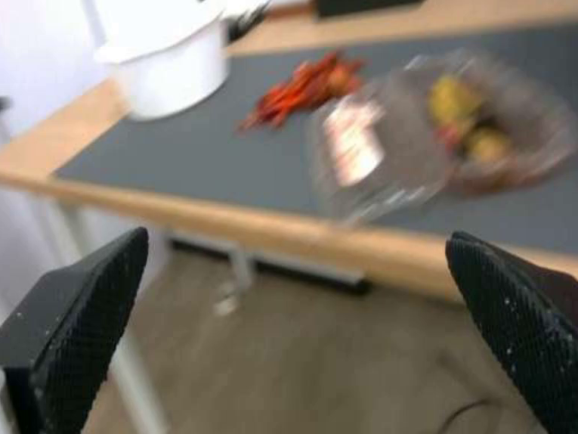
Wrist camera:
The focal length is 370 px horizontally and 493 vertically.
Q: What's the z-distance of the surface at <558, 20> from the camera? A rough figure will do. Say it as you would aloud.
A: twenty-one inches
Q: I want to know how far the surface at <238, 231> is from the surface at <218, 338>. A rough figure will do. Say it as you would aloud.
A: forty-two inches
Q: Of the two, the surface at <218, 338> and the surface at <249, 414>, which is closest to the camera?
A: the surface at <249, 414>
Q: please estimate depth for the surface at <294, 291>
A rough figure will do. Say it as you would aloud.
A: fifty-six inches
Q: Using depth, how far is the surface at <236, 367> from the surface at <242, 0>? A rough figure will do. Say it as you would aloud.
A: thirty-four inches
